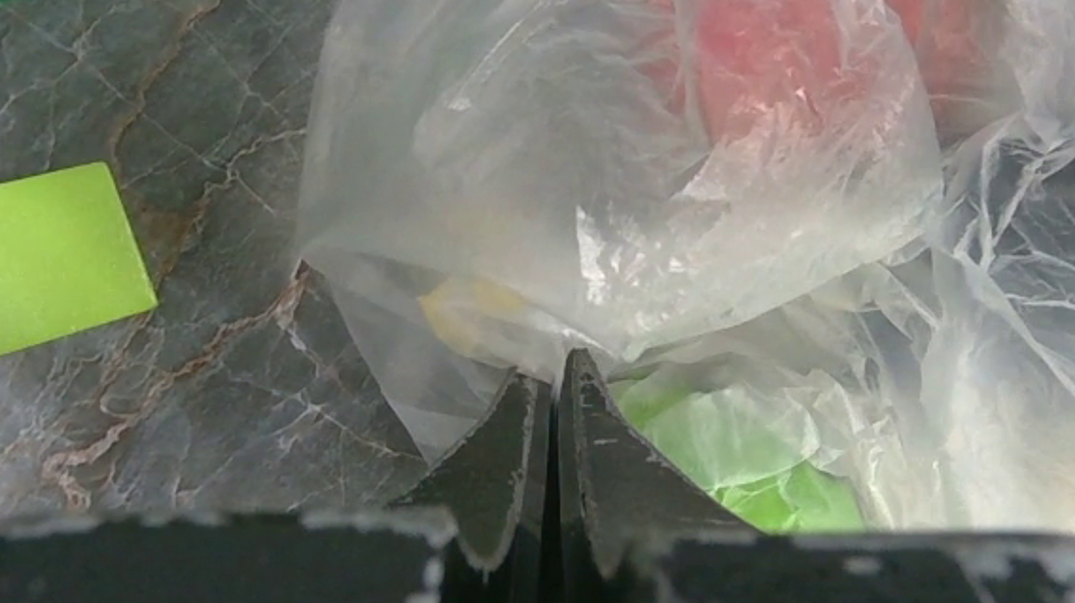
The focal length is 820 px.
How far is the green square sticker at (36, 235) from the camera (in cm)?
12.2
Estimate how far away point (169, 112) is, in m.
0.157
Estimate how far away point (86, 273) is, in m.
0.128
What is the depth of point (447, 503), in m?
0.081
